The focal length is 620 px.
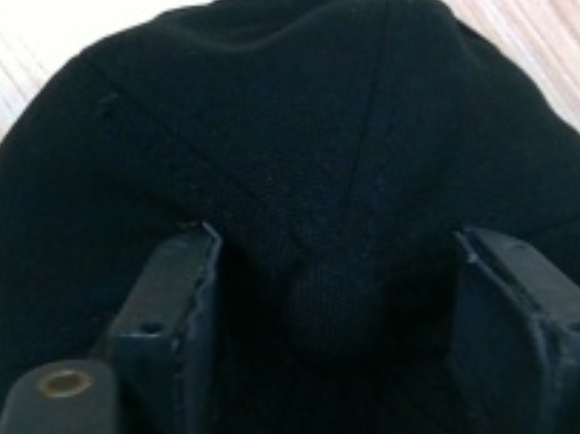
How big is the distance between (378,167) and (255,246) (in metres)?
0.03

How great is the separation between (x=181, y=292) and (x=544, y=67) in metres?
0.18

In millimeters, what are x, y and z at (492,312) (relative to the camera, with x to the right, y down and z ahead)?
(28, 13, 86)

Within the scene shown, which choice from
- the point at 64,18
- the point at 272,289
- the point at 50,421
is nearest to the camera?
the point at 50,421

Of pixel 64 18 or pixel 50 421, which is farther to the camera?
pixel 64 18

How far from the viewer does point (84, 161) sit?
11.8cm

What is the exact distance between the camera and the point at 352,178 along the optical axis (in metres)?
0.11

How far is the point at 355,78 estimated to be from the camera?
0.11 meters

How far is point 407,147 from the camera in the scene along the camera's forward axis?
11.0cm

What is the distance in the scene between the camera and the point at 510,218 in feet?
0.38

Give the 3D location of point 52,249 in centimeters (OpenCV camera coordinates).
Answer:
(-4.7, 0.7, 12.1)

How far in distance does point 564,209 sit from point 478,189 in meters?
0.02

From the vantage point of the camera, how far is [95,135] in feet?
0.38

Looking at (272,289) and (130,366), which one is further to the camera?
(272,289)

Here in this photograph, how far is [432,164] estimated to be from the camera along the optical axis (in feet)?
0.37

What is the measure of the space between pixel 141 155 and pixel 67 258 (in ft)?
0.09

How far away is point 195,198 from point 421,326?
4.5cm

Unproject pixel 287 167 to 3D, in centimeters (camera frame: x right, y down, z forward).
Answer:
(-0.1, -0.9, 10.8)

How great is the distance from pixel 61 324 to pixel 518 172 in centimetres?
9.2

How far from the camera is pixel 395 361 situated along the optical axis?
10.7 centimetres

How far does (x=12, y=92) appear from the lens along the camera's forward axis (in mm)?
206

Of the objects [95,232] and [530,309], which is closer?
[530,309]

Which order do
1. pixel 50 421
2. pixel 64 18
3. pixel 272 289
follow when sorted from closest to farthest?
pixel 50 421
pixel 272 289
pixel 64 18
